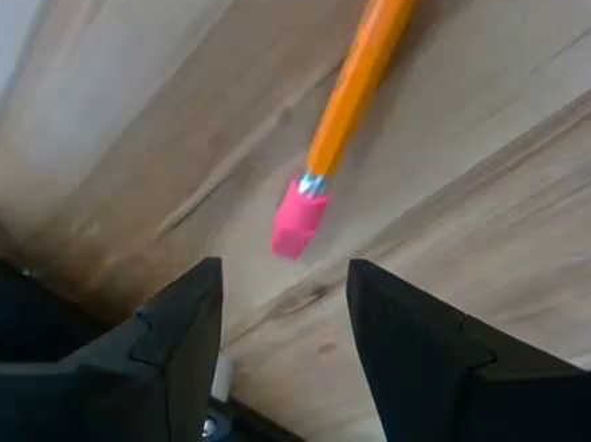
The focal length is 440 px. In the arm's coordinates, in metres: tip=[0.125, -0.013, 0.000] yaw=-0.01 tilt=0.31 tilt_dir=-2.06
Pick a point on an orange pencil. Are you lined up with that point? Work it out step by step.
Orange pencil: pixel (374, 48)
Going straight down, the gripper lands at: (299, 231)
Gap right in the picture ~ 0.012 m
Gap up in the picture ~ 0.053 m
Picture right, in the arm's axes = (cos(yaw), sin(yaw)) = (cos(-0.01), sin(-0.01)) = (1.000, -0.010)
Picture up, in the arm's axes = (-sin(yaw), cos(yaw)) = (0.010, 1.000)
Move = gap right * picture right + gap up * picture up = 0.012 * (1.000, -0.010) + 0.053 * (0.010, 1.000) = (0.013, 0.053) m
Target = tip + move = (0.125, -0.013) + (0.013, 0.053) = (0.138, 0.040) m
Length of the move = sqrt(0.013**2 + 0.053**2) = 0.055 m
Lined up (within 0.02 m)? 0.055 >= 0.02, so no
